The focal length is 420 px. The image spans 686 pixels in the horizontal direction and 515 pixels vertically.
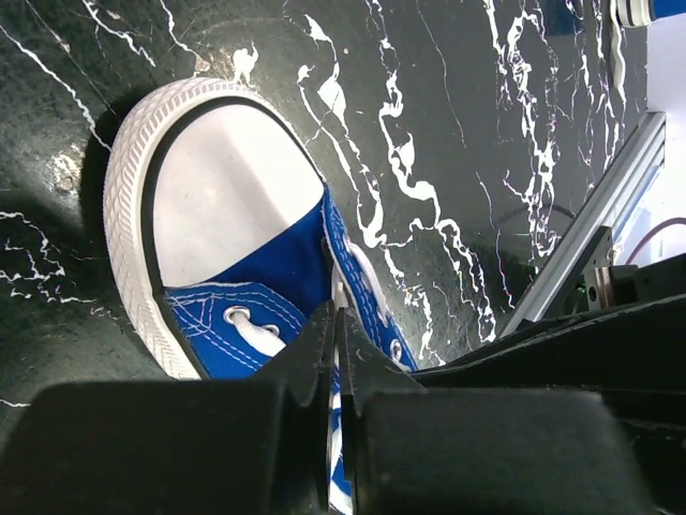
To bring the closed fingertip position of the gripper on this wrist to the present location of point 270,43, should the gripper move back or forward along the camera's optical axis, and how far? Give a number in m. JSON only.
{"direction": "forward", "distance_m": 0.027}

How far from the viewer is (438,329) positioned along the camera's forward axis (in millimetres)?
304

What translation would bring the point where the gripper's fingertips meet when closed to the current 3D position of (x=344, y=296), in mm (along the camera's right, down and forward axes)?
(2, -6, 14)

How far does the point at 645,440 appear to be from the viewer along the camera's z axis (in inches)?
3.64

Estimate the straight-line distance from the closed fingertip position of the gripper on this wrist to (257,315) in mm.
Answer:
29

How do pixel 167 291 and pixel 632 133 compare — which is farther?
pixel 632 133

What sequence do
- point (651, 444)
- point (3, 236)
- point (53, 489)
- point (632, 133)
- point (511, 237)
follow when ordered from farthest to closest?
point (632, 133) > point (511, 237) > point (3, 236) > point (651, 444) > point (53, 489)

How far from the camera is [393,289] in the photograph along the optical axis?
0.26 meters

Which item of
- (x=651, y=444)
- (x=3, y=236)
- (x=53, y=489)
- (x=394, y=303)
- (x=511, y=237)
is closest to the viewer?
(x=53, y=489)

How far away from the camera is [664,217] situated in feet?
2.17

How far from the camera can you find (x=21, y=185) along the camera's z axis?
13.2 cm

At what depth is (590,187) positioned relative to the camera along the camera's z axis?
439mm

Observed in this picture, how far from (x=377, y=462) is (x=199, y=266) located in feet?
0.38

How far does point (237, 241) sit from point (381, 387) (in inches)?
3.21

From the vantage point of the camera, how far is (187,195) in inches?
5.05

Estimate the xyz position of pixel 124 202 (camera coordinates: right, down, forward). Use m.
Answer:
(-0.065, -0.018, 0.124)

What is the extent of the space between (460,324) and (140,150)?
0.866ft

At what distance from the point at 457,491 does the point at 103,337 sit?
162mm

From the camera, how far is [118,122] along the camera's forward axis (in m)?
0.15

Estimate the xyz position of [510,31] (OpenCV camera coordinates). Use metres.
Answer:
(0.116, -0.160, 0.289)

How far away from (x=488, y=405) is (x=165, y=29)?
0.17 m

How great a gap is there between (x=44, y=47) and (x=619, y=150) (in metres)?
0.54

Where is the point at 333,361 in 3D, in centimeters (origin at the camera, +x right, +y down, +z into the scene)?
(-0.2, 2.3, 9.7)

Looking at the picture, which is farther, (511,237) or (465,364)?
(511,237)

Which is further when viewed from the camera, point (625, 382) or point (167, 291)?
point (167, 291)

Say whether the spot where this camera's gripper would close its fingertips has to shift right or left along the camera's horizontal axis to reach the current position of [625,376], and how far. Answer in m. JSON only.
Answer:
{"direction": "right", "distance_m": 0.069}

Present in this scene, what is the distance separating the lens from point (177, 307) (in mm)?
139
